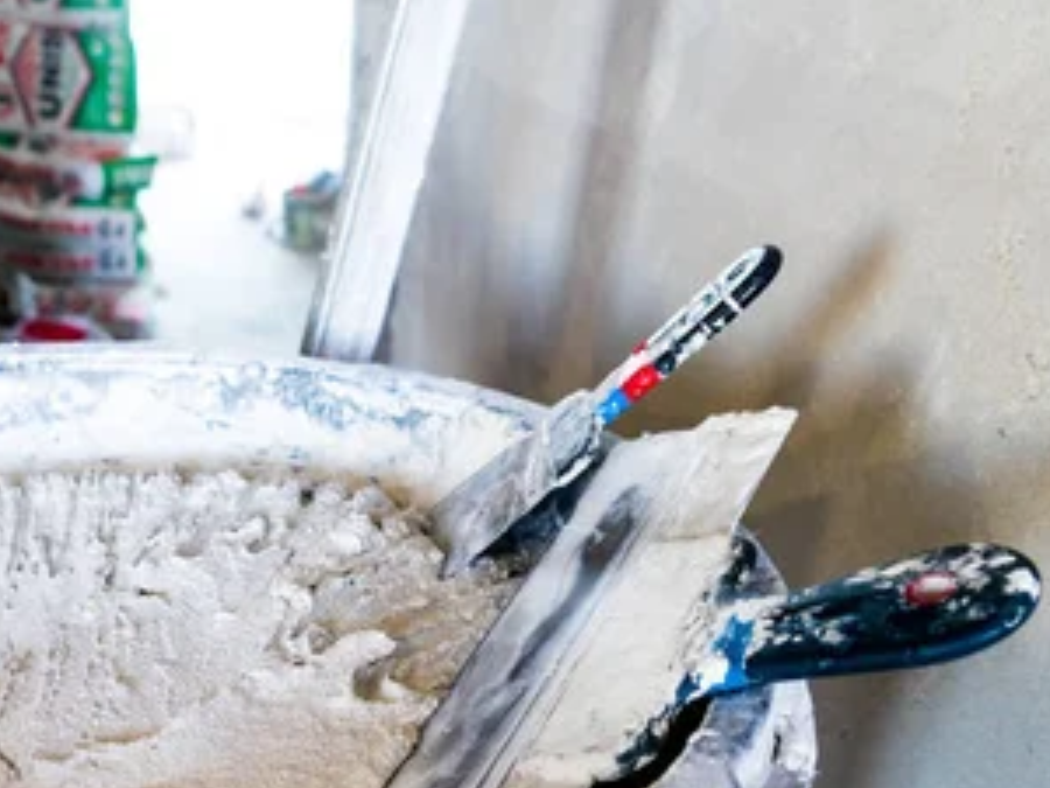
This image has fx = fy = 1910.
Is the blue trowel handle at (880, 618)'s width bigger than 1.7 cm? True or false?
true
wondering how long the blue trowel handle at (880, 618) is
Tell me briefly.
Around 12.6 cm, longest side.
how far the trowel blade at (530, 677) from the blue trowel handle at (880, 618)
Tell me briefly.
About 17.3 cm, straight-line.
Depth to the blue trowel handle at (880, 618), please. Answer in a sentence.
The depth is 67.8 cm.
